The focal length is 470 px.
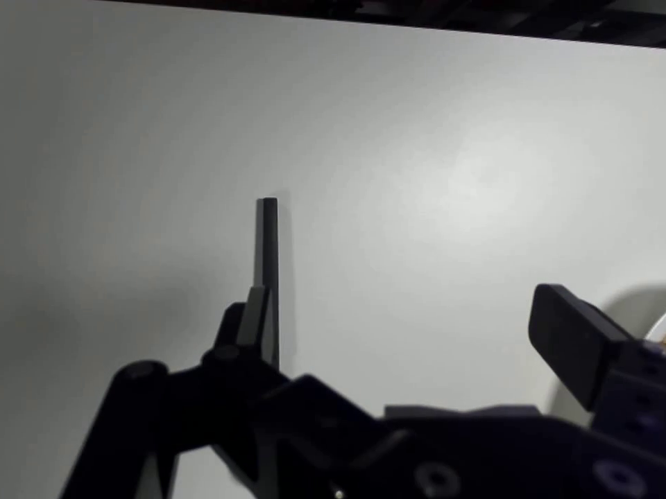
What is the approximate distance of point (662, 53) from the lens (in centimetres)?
36.5

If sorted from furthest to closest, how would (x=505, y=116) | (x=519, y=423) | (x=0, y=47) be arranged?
(x=505, y=116) > (x=0, y=47) > (x=519, y=423)

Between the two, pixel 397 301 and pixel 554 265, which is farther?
pixel 554 265

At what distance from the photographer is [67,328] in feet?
0.94

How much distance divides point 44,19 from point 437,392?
350mm

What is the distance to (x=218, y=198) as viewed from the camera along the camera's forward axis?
30.2 cm

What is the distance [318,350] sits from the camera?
32.1 centimetres

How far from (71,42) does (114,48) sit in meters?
0.03

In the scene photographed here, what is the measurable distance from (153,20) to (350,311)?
0.23m

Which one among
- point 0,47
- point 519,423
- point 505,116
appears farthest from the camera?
point 505,116

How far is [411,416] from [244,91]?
0.26 meters

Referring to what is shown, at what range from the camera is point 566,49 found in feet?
1.14

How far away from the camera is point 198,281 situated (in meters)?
0.30

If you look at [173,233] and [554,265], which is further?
[554,265]

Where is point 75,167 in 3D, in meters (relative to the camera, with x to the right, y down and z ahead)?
(-0.158, -0.050, 0.283)

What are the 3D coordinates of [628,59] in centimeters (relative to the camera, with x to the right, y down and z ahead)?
(21.6, -13.9, 35.9)

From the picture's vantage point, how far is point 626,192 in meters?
0.36

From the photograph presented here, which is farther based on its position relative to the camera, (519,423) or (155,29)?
(155,29)

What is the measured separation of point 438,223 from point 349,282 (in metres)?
0.07

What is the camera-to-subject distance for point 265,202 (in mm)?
302

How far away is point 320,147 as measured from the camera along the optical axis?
31.5cm

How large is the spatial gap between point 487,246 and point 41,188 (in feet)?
0.97

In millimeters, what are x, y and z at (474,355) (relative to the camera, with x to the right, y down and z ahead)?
(101, 76, 346)
